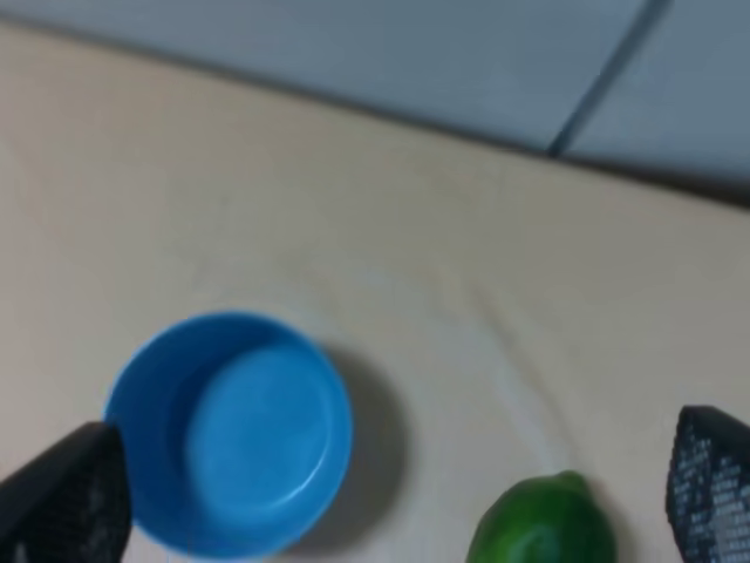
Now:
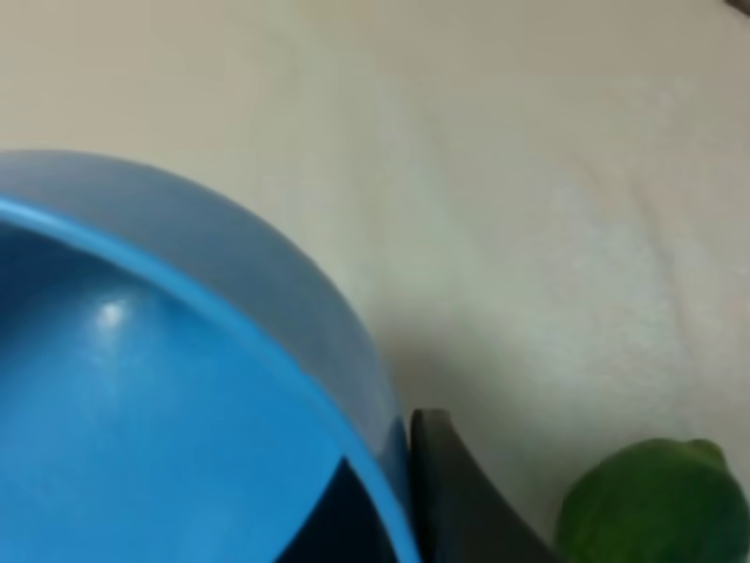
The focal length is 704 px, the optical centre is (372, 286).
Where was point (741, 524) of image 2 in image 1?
[605, 534]
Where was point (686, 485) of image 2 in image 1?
[547, 507]
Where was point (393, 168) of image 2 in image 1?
[309, 322]
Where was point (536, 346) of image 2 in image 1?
[439, 430]
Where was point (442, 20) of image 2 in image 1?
[324, 222]
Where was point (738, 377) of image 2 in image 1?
[606, 427]
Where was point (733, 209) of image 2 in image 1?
[561, 302]
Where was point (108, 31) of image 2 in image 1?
[113, 274]
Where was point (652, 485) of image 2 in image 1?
[523, 512]
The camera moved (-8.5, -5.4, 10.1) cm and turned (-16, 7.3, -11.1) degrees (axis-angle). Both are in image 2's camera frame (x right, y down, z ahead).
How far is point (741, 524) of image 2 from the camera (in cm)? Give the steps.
Same point in image 1: (605, 534)
Lens distortion: small
Without the rotation = (605, 534) rotated by (16, -7.3, 11.1) degrees = (469, 353)
Parallax in x = 469 − 741 = -272 px
Pixels from centre = 469 − 372 = 97 px
Depth = (focal length × move right − pixels from centre × move ahead) ÷ parallax = (704 × (-8.5) − 97 × 10.1) ÷ (-272) = (-5984 − 979.7) ÷ (-272) = -6963.7 ÷ (-272) = 25.6 cm
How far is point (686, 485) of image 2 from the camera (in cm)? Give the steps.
Same point in image 1: (547, 507)
Lens distortion: small
Without the rotation = (547, 507) rotated by (16, -7.3, 11.1) degrees = (424, 321)
Parallax in x = 424 − 686 = -262 px
Pixels from centre = 424 − 372 = 52 px
Depth = (focal length × move right − pixels from centre × move ahead) ÷ parallax = (704 × (-8.5) − 52 × 10.1) ÷ (-262) = (-5984 − 525.2) ÷ (-262) = -6509.2 ÷ (-262) = 24.8 cm
